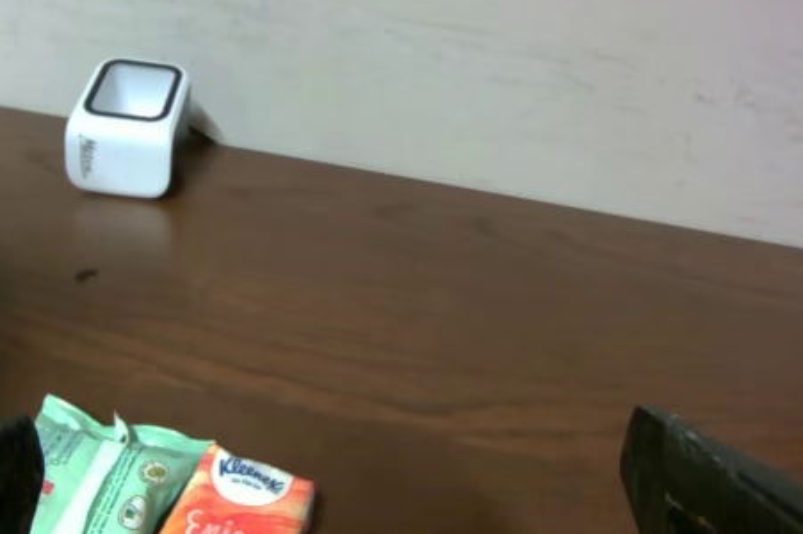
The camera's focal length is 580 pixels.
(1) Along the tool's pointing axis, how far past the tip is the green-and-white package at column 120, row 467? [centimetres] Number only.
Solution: 10.4
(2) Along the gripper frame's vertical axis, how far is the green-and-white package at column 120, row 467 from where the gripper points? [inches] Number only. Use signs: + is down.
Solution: 4.2
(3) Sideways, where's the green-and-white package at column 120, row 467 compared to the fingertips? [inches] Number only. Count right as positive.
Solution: -3.3
